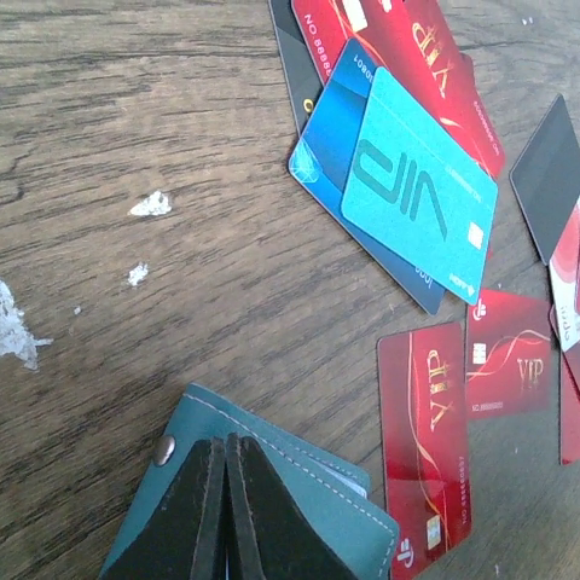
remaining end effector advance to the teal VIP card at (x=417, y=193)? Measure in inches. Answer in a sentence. Depth-wise, along the approach, the teal VIP card at (x=417, y=193) lies in front of the fingers by 3.6 inches.
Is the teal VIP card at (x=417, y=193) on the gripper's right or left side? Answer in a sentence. Measured against the claw, the teal VIP card at (x=417, y=193) lies right.
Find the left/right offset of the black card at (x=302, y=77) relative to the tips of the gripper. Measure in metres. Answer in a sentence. Laterally, the black card at (x=302, y=77) lies away from the gripper tips by 0.022 metres right.
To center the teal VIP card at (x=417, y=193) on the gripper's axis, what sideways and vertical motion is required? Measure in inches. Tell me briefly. The gripper should go 2.7 inches right and 1.3 inches up.
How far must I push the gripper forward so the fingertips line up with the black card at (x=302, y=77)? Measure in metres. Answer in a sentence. The along-axis distance from the fingertips to the black card at (x=302, y=77) works out to 0.078 metres.
